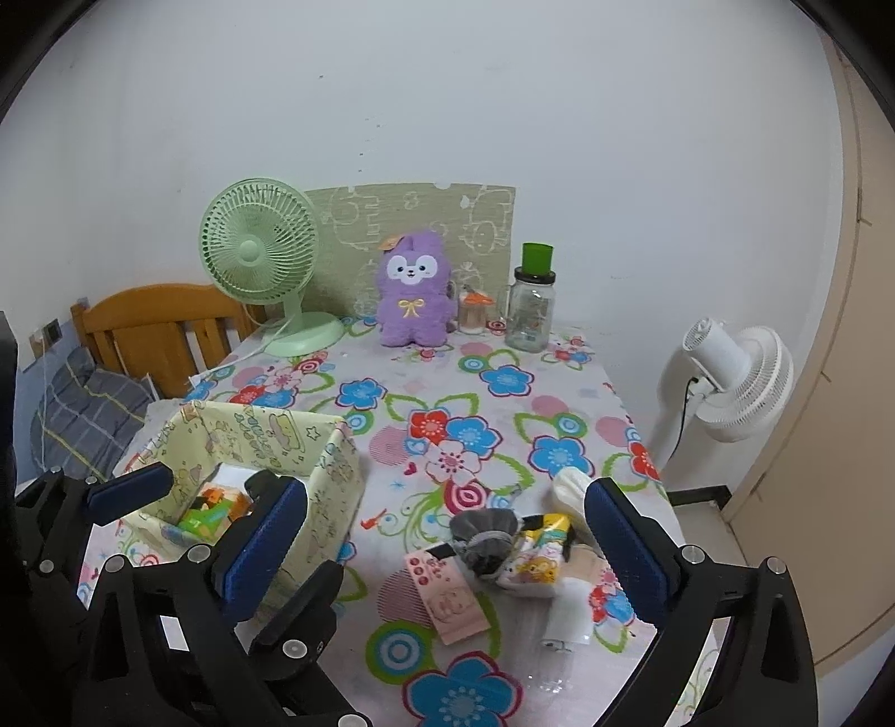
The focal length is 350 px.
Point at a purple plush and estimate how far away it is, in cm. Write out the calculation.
Pixel: (414, 308)
Edges: (379, 288), (446, 288)
Span in the image = 446 - 379 = 67 px
Real span ~ 12.3 cm
Depth = focal length * real span / span in the image = 350 * 12.3 / 67 = 64.3 cm
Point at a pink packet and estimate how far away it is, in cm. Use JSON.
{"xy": [455, 612], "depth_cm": 23.0}
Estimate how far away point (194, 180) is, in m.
0.553
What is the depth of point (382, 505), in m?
0.331
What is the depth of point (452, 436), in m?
0.421
